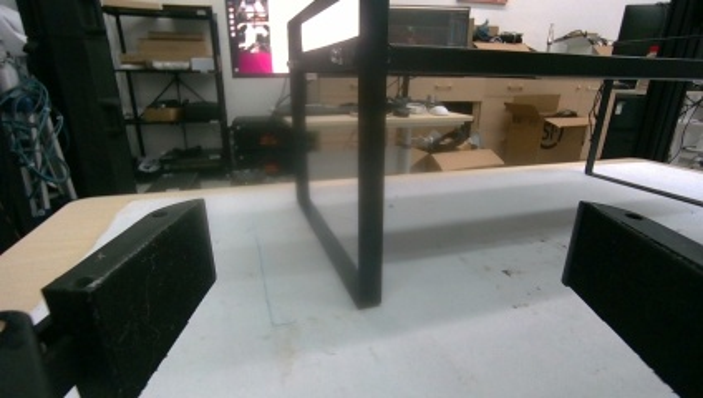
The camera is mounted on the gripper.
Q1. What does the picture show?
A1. It shows a black metal frame standing on a white-covered table between two gripper jaws, with a cluttered workroom behind.

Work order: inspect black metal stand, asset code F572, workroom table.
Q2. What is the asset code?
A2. The asset code is F572.

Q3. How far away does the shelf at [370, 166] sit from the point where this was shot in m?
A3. about 0.191 m

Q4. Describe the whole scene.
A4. Two black gripper jaws frame a table with a white covering, on which a black metal-framed stand is standing. Behind it is a cluttered room with a dark shelving unit on the left, a lit screen on the wall, and cardboard boxes near pale wooden drawers.

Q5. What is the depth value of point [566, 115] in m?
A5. about 2.563 m

